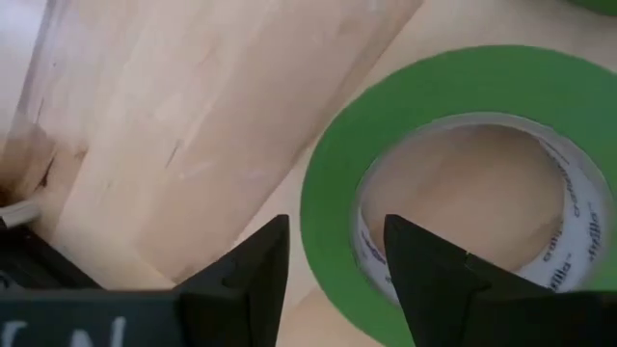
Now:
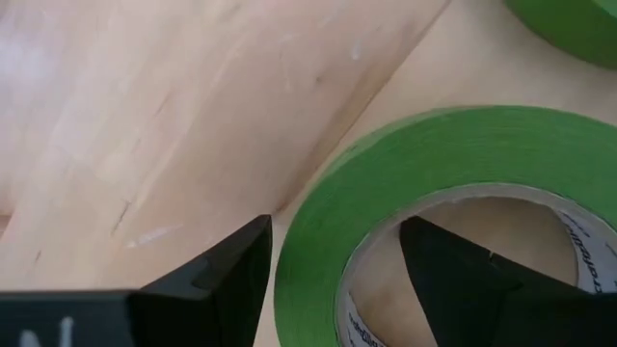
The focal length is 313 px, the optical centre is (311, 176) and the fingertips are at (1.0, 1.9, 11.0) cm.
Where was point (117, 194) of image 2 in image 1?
[169, 134]
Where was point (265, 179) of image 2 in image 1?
[290, 120]
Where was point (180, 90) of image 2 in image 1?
[223, 41]
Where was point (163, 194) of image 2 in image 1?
[207, 133]
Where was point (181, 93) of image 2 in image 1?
[224, 44]
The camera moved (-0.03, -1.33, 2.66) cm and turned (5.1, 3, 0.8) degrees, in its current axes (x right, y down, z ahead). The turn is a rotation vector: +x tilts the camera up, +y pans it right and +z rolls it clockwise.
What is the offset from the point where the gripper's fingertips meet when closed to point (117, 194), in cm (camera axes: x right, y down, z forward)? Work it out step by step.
Same point in image 1: (169, 134)
Lens distortion: small
With the camera's turn undone = (169, 134) rotated by (-5.1, -3, -0.8) degrees = (150, 164)
Shift in x = 150 − 117 = 33 px
Pixels from centre = 150 − 311 = -161 px
Depth = (focal length × move right − pixels from centre × move ahead) ÷ shift = (313 × (-0.03) − (-161) × 2.66) ÷ 33 = (-9.39 − (-428.26)) ÷ 33 = 418.87 ÷ 33 = 12.7 cm
Right of the camera = (x − centre x) × depth ÷ focal length = (117 − 311) × 12.7 ÷ 313 = -7.9 cm
Down from the camera = (y − centre y) × depth ÷ focal length = (194 − 176) × 12.7 ÷ 313 = 0.7 cm
From the fingertips = (right, down, depth) − fingertips = (-7.9, 0.7, 12.7) − (1.0, 1.9, 11.0) = (-8.9, -1.2, 1.7) cm
Is that point where the fingertips would close? no
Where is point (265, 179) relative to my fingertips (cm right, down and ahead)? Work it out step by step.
Same point in image 1: (290, 120)
Lens distortion: small
With the camera's turn undone = (290, 120) rotated by (-5.1, -3, -0.8) degrees = (273, 149)
Shift in y = 149 − 179 = -30 px
Pixels from centre = 149 − 176 = -27 px
Depth = (focal length × move down − pixels from centre × move ahead) ÷ shift = (313 × (-1.33) − (-27) × 2.66) ÷ (-30) = (-416.29 − (-71.82)) ÷ (-30) = -344.47 ÷ (-30) = 11.5 cm
Right of the camera = (x − centre x) × depth ÷ focal length = (265 − 311) × 11.5 ÷ 313 = -1.7 cm
Down from the camera = (y − centre y) × depth ÷ focal length = (179 − 176) × 11.5 ÷ 313 = 0.1 cm
From the fingertips = (right, down, depth) − fingertips = (-1.7, 0.1, 11.5) − (1.0, 1.9, 11.0) = (-2.7, -1.8, 0.5) cm
Is that point where the fingertips would close? maybe
